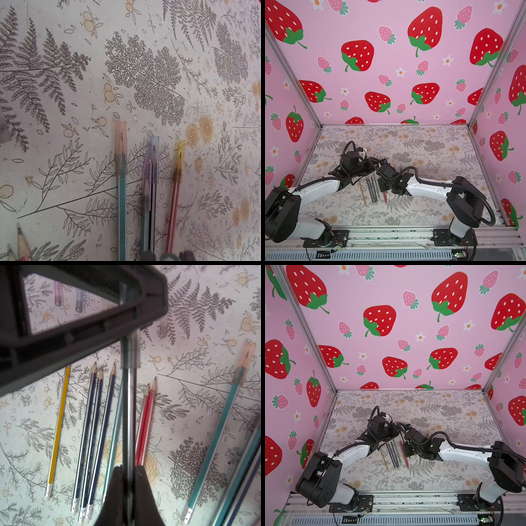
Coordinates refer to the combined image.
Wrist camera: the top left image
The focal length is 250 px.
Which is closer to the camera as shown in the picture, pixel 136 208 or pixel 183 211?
pixel 136 208

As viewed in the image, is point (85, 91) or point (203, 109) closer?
point (85, 91)

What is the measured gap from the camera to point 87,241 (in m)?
0.21

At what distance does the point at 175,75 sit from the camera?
12.03 inches

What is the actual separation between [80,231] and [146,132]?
0.348ft

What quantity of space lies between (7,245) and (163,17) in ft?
0.85

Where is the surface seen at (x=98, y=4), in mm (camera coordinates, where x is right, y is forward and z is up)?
(-28, 231, 108)

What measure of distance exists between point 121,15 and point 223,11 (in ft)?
0.85

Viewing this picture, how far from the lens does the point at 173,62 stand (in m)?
0.30

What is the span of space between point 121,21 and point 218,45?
215mm

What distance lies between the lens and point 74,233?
0.661 feet

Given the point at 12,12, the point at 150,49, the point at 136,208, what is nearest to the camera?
the point at 12,12

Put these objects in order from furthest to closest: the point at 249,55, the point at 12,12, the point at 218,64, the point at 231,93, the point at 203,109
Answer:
the point at 249,55
the point at 231,93
the point at 218,64
the point at 203,109
the point at 12,12

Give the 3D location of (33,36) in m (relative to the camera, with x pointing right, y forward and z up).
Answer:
(-0.067, 0.191, 0.064)

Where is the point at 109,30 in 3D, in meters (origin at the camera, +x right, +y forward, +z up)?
(-0.018, 0.238, 0.088)

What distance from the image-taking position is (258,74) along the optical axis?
52.8 cm

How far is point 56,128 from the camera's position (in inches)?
7.77

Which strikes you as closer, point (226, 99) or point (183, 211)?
point (183, 211)

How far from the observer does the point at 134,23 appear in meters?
0.26

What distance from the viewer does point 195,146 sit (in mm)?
326

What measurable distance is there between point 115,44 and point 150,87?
57 millimetres

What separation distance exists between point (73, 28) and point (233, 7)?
0.37 meters

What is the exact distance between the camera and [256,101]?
1.652 ft
